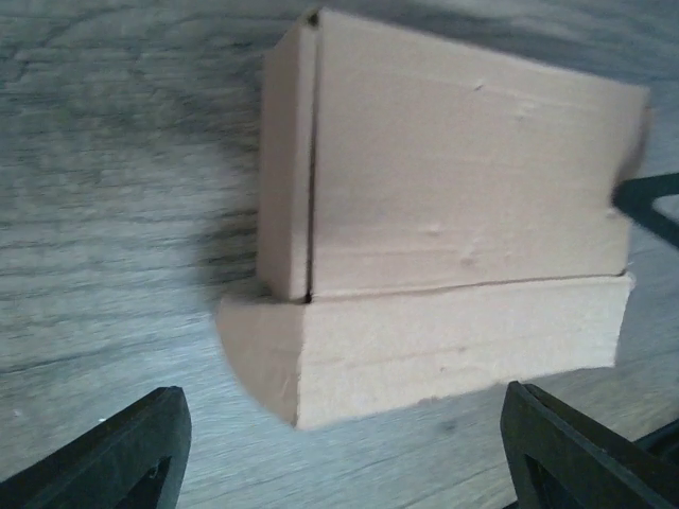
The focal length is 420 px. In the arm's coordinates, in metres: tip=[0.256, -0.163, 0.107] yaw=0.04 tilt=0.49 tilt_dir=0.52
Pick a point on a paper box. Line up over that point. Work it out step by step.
Paper box: pixel (441, 241)
Spot straight below the gripper: (281, 333)
Error right in the image ≈ 0.063 m
Error up in the image ≈ 0.026 m
Image right, in the arm's axes = (cos(yaw), sin(yaw)) = (cos(0.04), sin(0.04)) = (0.999, 0.040)
Image up, in the arm's axes = (-sin(yaw), cos(yaw)) = (-0.040, 0.999)
Move = error right * image right + error up * image up = 0.063 * (0.999, 0.040) + 0.026 * (-0.040, 0.999) = (0.062, 0.028) m
Target = tip + move = (0.256, -0.163) + (0.062, 0.028) = (0.318, -0.135) m
Distance to move = sqrt(0.062^2 + 0.028^2) = 0.068 m
Lined up before moving (within 0.02 m)? 0.068 >= 0.02, so no
